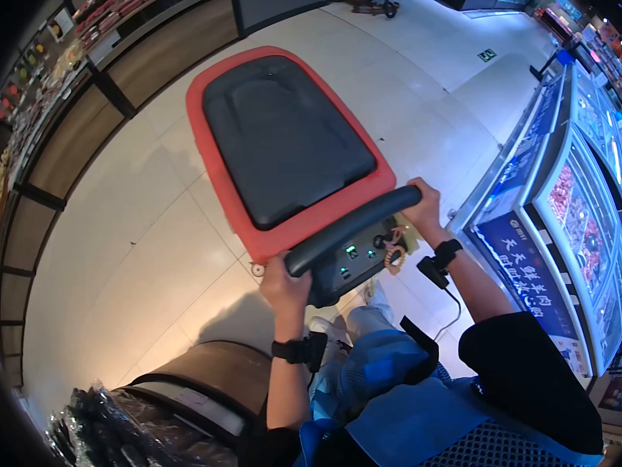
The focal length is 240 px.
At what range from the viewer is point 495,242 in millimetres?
1099

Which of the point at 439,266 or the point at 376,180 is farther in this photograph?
the point at 376,180

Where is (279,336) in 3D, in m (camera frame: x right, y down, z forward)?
(-0.055, 0.165, 0.358)

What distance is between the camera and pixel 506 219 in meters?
0.907

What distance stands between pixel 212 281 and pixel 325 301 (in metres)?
1.043

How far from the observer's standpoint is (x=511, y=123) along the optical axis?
1.507 meters

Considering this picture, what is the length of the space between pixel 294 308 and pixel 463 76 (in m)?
2.513

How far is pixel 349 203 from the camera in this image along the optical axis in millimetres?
497

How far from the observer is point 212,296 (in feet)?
4.291

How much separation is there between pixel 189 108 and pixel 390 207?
0.686 metres

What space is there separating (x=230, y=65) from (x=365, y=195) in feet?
1.846

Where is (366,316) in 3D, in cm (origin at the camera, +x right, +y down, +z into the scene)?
(18.4, 28.3, 76.2)

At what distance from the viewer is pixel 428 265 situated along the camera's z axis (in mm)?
397

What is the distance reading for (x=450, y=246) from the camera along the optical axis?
346 mm

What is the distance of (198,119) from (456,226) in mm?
1382

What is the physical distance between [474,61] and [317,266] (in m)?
2.847

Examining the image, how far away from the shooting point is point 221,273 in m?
1.348

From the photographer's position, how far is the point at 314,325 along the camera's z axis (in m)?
1.186

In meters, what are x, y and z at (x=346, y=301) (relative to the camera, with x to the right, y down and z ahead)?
(0.189, 0.375, 1.269)
